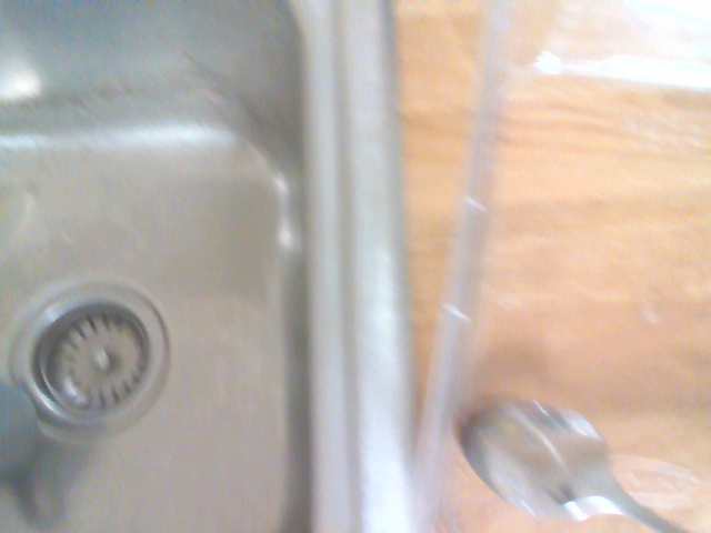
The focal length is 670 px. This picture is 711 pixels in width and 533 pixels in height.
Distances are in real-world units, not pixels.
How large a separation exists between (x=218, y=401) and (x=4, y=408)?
154 millimetres

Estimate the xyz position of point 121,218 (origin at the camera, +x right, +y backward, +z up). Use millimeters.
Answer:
(-181, -522, 32)

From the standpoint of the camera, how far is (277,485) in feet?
1.60

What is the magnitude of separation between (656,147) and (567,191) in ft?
0.25

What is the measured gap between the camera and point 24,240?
52.0 cm

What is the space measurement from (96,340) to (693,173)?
1.526ft

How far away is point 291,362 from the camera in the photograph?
0.50 meters

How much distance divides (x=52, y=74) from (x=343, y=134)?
30.1 centimetres

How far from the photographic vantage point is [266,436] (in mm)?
493

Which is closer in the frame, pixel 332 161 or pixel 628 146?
pixel 332 161

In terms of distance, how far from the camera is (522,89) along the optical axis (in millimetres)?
523

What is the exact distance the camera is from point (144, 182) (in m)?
0.53

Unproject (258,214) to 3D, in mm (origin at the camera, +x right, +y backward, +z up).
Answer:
(-76, -519, 35)

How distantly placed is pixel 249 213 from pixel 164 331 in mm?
109

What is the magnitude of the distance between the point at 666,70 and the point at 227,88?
33.7 centimetres

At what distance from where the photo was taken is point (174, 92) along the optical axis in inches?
20.68

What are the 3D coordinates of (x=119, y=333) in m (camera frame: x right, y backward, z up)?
(-0.178, -0.509, -0.055)

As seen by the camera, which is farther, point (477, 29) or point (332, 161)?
point (477, 29)

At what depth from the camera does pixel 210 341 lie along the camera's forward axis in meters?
0.51

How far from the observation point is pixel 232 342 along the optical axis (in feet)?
1.66

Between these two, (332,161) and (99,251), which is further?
(99,251)
